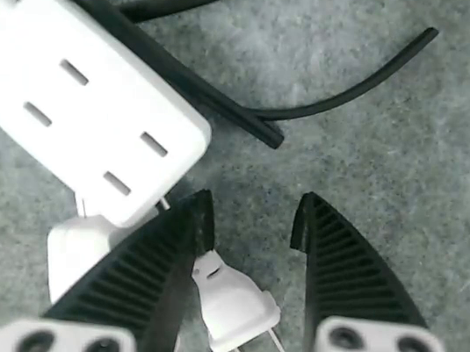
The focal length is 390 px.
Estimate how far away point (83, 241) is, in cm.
10.3
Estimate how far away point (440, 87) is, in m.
0.136
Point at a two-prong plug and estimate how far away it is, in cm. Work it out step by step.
Pixel: (230, 307)
Opposite edges: (201, 311), (270, 294)
Apparent size = sqrt((270 - 201)^2 + (311 - 294)^2) = 71 px
Real size: about 2.2 cm
Depth = focal length * real size / apparent size = 390 * 2.2 / 71 = 12.1 cm
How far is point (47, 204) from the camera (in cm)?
12.4
